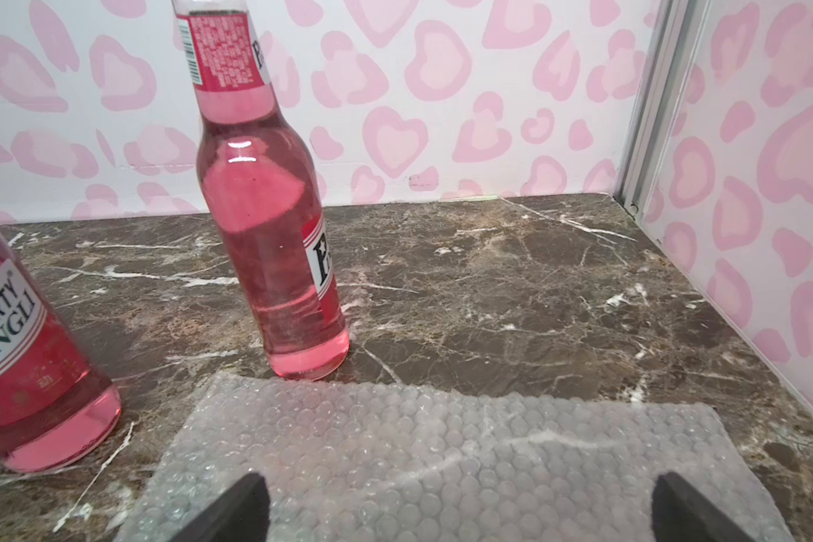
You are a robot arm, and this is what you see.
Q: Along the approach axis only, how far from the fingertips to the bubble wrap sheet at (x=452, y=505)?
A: approx. 6.3 cm
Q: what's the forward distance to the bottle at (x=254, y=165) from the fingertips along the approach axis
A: approx. 11.6 cm
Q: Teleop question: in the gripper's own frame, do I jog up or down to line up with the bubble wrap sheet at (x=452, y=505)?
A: down
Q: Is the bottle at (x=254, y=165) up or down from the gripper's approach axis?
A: up
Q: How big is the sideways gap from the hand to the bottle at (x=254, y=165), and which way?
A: left by 9.4 cm
